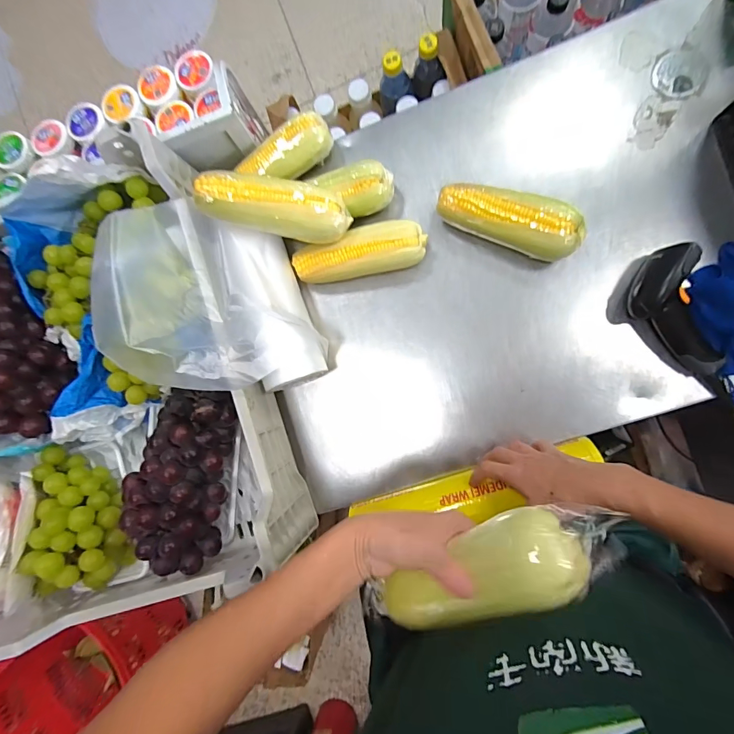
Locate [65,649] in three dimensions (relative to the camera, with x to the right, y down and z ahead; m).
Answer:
(-0.944, 0.884, 1.295)

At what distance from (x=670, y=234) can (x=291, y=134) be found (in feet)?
1.646

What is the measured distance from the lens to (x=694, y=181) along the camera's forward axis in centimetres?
52.4

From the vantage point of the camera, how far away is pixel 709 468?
77.6 centimetres

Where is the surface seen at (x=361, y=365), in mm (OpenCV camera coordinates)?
(-8, -2, 589)

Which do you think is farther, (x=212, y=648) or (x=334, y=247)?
(x=334, y=247)

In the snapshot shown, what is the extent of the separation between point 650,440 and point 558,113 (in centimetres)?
81.6

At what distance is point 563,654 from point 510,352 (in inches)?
15.21

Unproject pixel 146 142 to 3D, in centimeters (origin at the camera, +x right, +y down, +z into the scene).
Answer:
(-24.9, -25.5, 46.8)

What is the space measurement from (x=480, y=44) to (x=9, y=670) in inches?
74.00

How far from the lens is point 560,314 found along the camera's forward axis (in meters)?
0.540

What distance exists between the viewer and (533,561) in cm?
26.9

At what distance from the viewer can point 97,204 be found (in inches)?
20.35

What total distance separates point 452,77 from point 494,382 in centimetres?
50.6

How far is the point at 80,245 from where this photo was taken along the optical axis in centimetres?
50.7

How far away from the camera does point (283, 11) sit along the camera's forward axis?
145.7 cm

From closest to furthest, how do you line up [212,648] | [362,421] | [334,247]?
[212,648], [334,247], [362,421]

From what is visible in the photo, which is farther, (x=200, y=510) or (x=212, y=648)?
(x=200, y=510)

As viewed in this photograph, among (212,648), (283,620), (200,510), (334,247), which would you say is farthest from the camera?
(334,247)

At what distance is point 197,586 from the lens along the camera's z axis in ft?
1.659

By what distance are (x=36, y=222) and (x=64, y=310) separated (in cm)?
13.1

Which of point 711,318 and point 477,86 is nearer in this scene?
point 711,318

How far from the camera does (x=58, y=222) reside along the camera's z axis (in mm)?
552
